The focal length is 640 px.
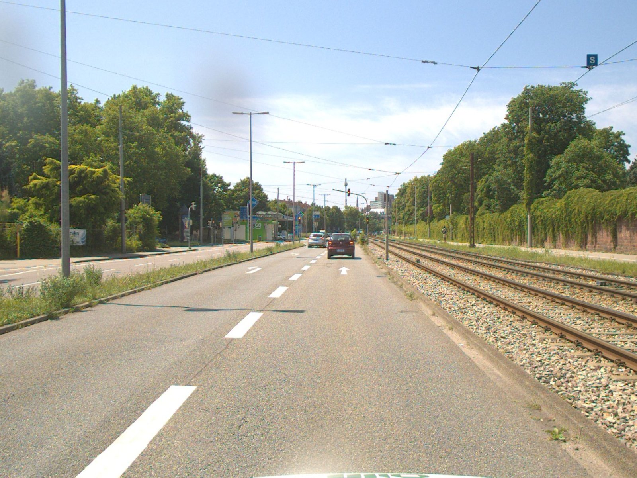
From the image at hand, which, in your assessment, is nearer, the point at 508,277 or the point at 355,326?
the point at 355,326

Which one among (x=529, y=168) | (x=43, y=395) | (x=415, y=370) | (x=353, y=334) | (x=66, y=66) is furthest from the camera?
(x=529, y=168)

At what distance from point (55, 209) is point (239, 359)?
4383 centimetres

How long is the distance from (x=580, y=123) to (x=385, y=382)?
57.8 meters

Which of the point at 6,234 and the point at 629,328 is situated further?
the point at 6,234

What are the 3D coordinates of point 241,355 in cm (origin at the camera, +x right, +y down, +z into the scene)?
(-93, 136, 790)

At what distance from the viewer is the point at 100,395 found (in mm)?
6016

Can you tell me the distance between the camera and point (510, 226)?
185 ft

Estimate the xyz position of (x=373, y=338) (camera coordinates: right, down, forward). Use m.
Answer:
(0.77, 1.34, 9.07)

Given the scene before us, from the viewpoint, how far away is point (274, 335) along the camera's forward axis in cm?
933

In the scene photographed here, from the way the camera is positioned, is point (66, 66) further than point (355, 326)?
Yes

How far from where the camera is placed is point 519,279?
1920 centimetres

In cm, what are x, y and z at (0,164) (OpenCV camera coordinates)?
(-3514, -788, 7257)

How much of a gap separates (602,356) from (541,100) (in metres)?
54.0

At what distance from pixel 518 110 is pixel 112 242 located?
123 feet

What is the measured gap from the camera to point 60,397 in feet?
19.7

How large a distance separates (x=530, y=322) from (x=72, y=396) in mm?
6952

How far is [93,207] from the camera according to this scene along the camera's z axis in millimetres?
45941

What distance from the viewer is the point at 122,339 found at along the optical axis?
29.2 ft

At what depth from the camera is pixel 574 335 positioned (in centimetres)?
864

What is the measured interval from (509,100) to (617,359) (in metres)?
58.1

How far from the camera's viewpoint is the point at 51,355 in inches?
313

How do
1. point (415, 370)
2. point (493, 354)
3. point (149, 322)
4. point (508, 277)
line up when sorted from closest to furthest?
point (415, 370)
point (493, 354)
point (149, 322)
point (508, 277)
